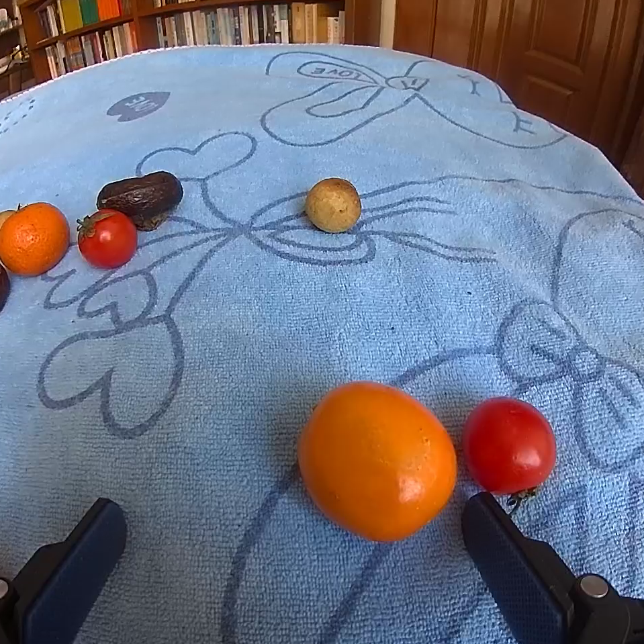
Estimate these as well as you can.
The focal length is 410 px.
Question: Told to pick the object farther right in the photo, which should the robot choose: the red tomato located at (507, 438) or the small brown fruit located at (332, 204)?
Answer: the red tomato

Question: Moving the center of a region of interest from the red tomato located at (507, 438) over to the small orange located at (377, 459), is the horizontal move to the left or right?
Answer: left

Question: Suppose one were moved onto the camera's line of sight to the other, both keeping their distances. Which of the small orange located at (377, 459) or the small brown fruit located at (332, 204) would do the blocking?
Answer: the small orange

